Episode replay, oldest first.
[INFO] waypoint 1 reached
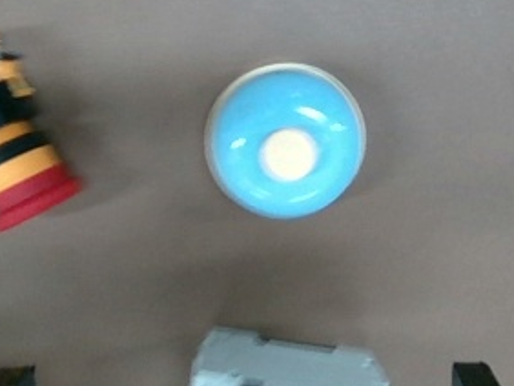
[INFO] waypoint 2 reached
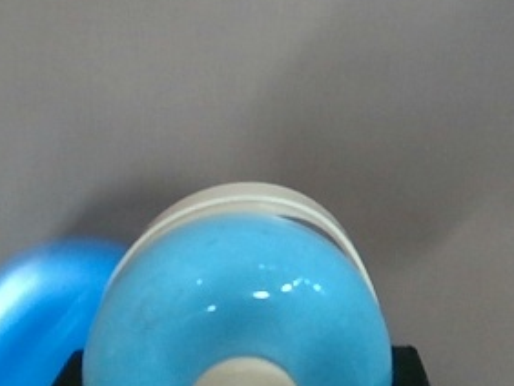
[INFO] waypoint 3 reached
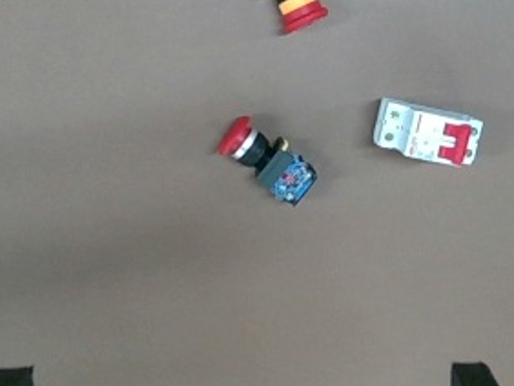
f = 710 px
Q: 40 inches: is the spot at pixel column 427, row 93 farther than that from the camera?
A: no
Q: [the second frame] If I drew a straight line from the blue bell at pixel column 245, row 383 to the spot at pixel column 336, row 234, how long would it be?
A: roughly 1.6 inches
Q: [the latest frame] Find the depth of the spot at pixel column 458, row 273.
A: roughly 24.2 inches
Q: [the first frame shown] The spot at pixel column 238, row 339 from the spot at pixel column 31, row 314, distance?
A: roughly 3.6 inches
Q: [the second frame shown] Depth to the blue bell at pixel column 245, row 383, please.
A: roughly 4.6 inches
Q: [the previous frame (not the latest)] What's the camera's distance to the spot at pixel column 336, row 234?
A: roughly 5.7 inches
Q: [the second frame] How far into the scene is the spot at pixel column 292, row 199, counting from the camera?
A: roughly 5.9 inches
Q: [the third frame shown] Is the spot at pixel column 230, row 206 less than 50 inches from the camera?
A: yes
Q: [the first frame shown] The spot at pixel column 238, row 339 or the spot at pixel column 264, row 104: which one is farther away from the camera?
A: the spot at pixel column 238, row 339
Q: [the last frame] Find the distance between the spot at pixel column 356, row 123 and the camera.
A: roughly 22.9 inches
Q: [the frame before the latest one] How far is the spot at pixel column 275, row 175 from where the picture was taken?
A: roughly 8.8 inches
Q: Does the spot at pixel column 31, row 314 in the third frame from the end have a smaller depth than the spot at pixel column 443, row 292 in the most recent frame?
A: yes
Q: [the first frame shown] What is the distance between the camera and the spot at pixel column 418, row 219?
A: roughly 12.0 inches
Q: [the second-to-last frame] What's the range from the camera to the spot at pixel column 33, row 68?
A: roughly 8.7 inches
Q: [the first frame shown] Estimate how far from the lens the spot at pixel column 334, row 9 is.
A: roughly 11.2 inches
